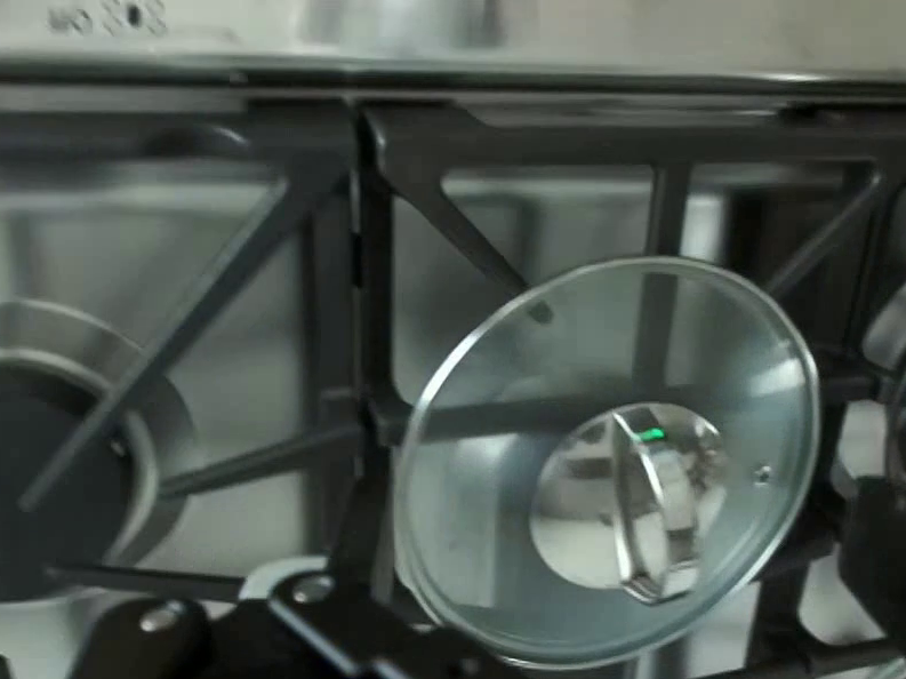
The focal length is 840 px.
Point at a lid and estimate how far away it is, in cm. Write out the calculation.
Location: (563, 504)
Edges: (423, 606), (783, 314)
Apparent size = √((783 − 423)² + (606 − 314)²) = 464 px
Real size ≈ 17.5 cm
Depth = focal length × real size ÷ apparent size = 840 × 17.5 ÷ 464 = 31.7 cm
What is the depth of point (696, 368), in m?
0.320
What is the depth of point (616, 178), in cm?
30.0
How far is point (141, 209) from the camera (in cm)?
30.2
